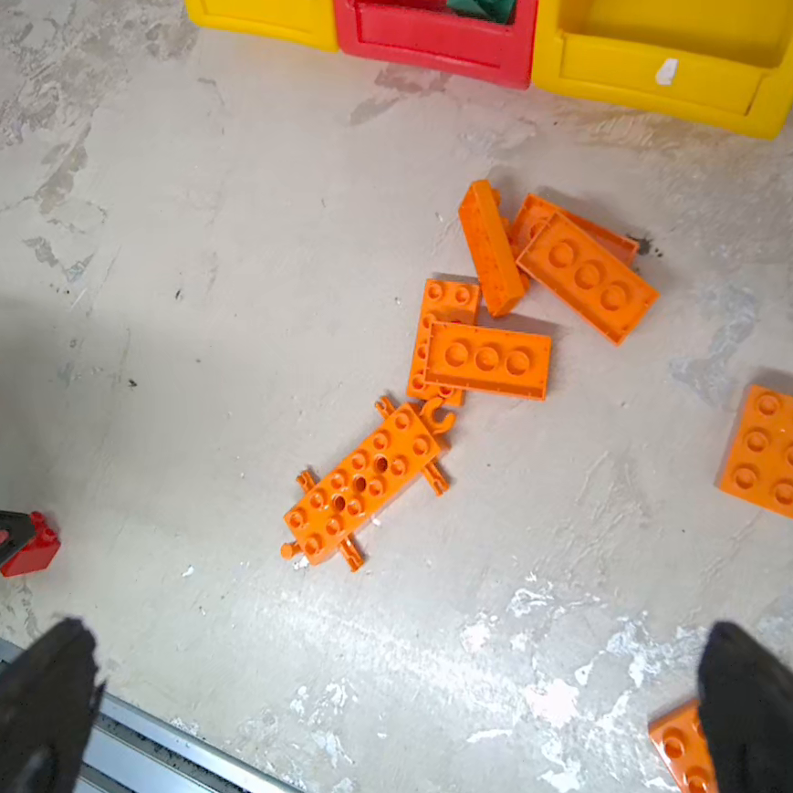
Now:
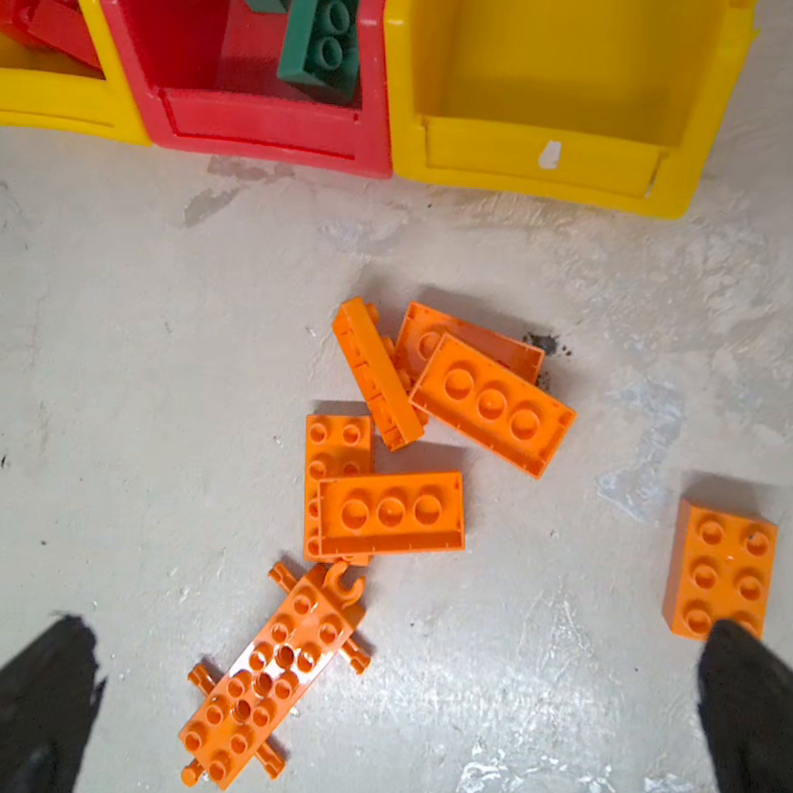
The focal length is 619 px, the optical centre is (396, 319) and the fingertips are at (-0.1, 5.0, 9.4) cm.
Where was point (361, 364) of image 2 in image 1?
[480, 240]
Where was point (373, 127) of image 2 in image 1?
[521, 38]
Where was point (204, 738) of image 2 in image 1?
[305, 520]
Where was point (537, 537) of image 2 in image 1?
[609, 405]
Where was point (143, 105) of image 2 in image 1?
[340, 14]
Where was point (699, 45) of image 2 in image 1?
out of view
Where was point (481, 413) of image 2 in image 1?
[577, 283]
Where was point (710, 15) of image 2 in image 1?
out of view
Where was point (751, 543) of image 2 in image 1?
out of view
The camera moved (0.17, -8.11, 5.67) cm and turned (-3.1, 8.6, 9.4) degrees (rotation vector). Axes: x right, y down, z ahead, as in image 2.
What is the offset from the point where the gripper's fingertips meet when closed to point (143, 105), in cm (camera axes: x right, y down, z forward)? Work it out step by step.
In image 1: (340, 14)
Lens distortion: small, but non-square pixels can throw off triangulation
Estimated depth ≈ 28.0 cm
Right of the camera ≈ -11.5 cm
Down from the camera ≈ -9.1 cm
From the fingertips = (right, down, depth) − fingertips = (-11.5, -9.1, 28.0) − (-0.1, 5.0, 9.4) = (-11.4, -14.1, 18.6) cm
Between the fingers? no
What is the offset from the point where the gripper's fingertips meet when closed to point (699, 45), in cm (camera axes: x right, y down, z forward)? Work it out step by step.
In image 1: out of view, so can't triangulate
Estimated depth ≈ 22.1 cm
Right of the camera ≈ 10.9 cm
Down from the camera ≈ -9.2 cm
From the fingertips = (right, down, depth) − fingertips = (10.9, -9.2, 22.1) − (-0.1, 5.0, 9.4) = (11.0, -14.2, 12.7) cm
Between the fingers? no
